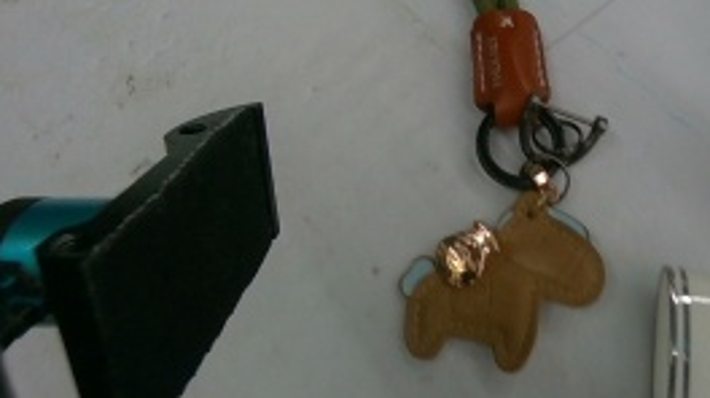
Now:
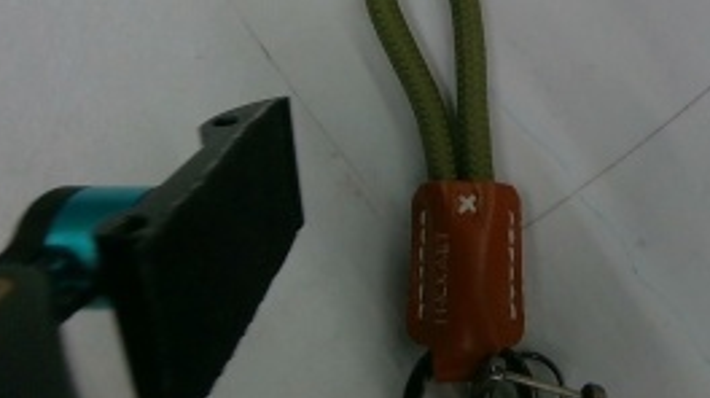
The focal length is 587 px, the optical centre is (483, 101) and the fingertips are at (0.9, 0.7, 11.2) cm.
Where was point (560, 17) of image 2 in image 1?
out of view
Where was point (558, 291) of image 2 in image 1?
[569, 84]
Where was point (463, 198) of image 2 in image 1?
[504, 18]
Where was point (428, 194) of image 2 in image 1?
[481, 22]
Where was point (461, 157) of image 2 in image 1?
[499, 4]
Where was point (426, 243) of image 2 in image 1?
[482, 49]
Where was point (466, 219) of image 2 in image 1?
[507, 30]
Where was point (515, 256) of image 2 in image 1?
[540, 54]
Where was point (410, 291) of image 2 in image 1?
[474, 81]
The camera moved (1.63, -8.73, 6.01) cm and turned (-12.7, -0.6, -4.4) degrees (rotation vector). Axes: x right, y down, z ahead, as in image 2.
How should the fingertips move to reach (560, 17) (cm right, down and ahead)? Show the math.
Match in image 1: out of view, so can't triangulate
Depth ≈ 14.2 cm
Right of the camera = (x − centre x) × depth ÷ focal length = (560 − 483) × 14.2 ÷ 587 = 1.9 cm
Down from the camera = (y − centre y) × depth ÷ focal length = (17 − 101) × 14.2 ÷ 587 = -2.0 cm
Offset = (right, down, depth) − fingertips = (1.9, -2.0, 14.2) − (0.9, 0.7, 11.2) = (1.0, -2.7, 3.0) cm
Between the fingers? no
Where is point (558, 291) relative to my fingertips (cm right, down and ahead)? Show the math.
Match in image 1: (569, 84)
Lens distortion: small
With the camera's turn undone = (569, 84) rotated by (12.7, 0.6, 4.4) degrees = (584, -42)
Shift in y = -42 − 291 = -333 px
Pixels from centre = -42 − 101 = -143 px
Depth = (focal length × move down − pixels from centre × move ahead) ÷ shift = (587 × (-8.73) − (-143) × 6.01) ÷ (-333) = (-5124.51 − (-859.43)) ÷ (-333) = -4265.08 ÷ (-333) = 12.8 cm
Right of the camera = (x − centre x) × depth ÷ focal length = (558 − 483) × 12.8 ÷ 587 = 1.6 cm
Down from the camera = (y − centre y) × depth ÷ focal length = (291 − 101) × 12.8 ÷ 587 = 4.1 cm
Offset = (right, down, depth) − fingertips = (1.6, 4.1, 12.8) − (0.9, 0.7, 11.2) = (0.7, 3.4, 1.6) cm
Between the fingers? no
